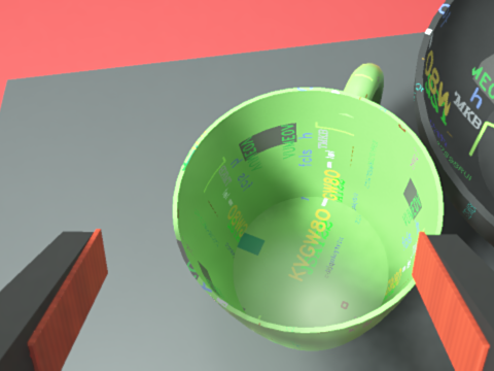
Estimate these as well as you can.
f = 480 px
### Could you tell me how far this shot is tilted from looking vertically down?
about 28°

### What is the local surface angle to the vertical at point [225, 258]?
about 6°

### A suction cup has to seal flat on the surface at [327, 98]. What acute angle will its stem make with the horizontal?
about 1°

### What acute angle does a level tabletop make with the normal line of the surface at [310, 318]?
about 90°

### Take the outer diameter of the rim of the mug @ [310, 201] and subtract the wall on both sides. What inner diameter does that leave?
about 7.2 cm

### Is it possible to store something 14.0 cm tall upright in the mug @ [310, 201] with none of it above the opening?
no

